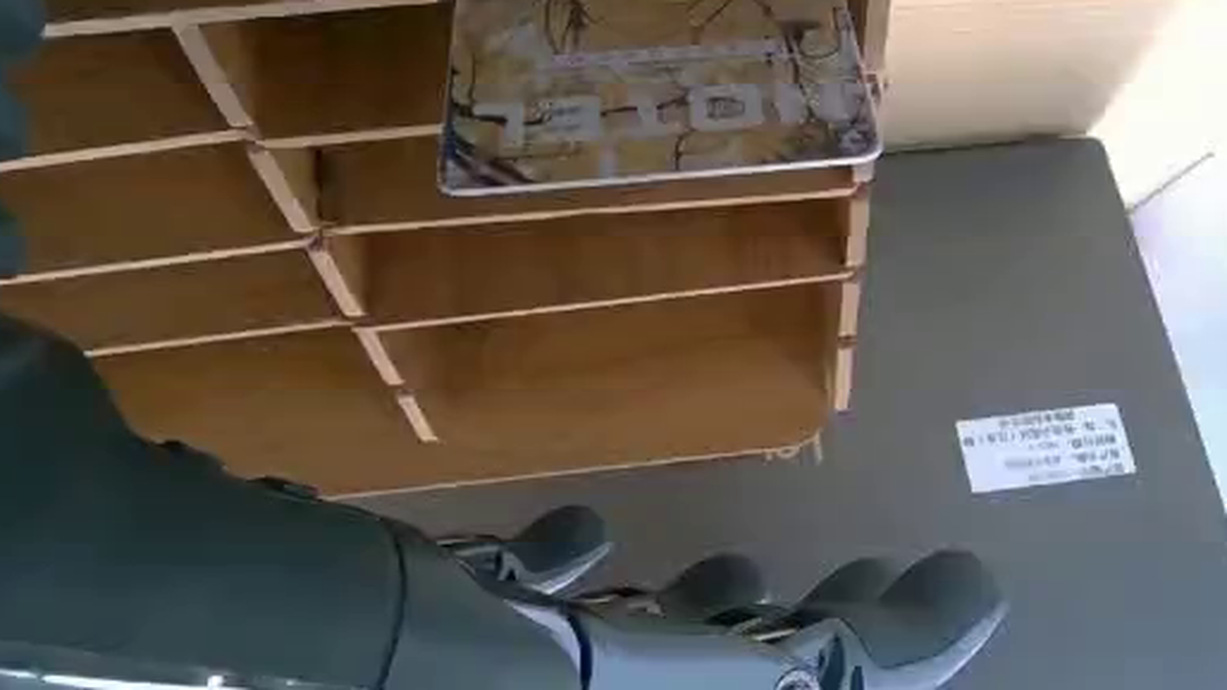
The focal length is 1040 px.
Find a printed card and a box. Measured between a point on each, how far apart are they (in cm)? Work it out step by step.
Printed card: at (662, 87), depth: about 12.8 cm
Box: at (502, 302), depth: about 20.0 cm
Gap across the image: about 4.3 cm
Depth gap = 20.0 - 12.8 = 7.2 cm
Total distance = sqrt(gap across the image^2 + depth gap^2) = sqrt(4.3^2 + 7.2^2) = 8.4 cm
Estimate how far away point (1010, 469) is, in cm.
38.4
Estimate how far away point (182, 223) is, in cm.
17.9
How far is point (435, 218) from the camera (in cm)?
17.8
